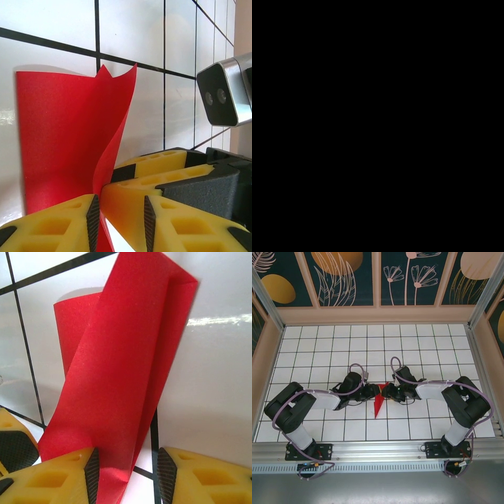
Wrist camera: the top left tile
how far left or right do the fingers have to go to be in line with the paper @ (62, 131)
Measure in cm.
It's 3.3 centimetres to the left.

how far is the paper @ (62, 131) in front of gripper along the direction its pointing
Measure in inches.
Around 1.4 inches to go.

